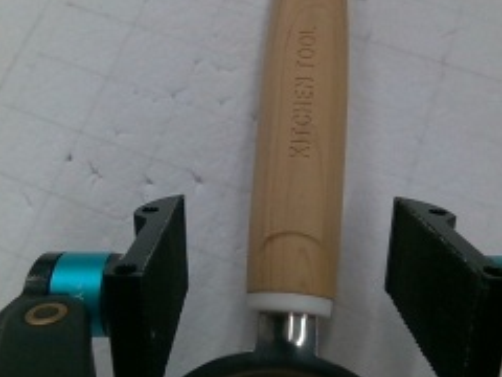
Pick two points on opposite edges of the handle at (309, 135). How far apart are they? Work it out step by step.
Actual size: about 2.3 cm
Opposite edges: (257, 132), (345, 138)
Apparent size = sqrt((345 - 257)^2 + (138 - 132)^2) = 88 px
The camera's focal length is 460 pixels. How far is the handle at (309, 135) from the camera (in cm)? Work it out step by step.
Distance = focal length * actual size / apparent size = 460 * 2.3 / 88 = 12.0 cm
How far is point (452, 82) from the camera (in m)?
0.14
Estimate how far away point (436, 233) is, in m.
0.08
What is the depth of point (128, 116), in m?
0.14
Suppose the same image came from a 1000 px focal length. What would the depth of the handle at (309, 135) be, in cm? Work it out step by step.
Distance = focal length * actual size / apparent size = 1000 * 2.3 / 88 = 26.1 cm
